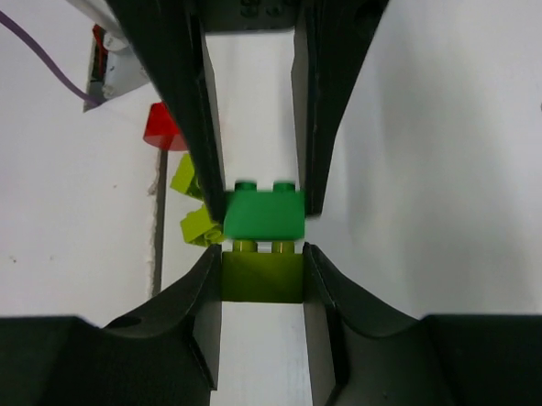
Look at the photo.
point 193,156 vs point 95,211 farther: point 95,211
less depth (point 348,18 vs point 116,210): point 348,18
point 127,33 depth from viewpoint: 3.6 inches
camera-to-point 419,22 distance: 9.9 inches
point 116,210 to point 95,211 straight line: 1.2 inches
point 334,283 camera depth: 4.0 inches
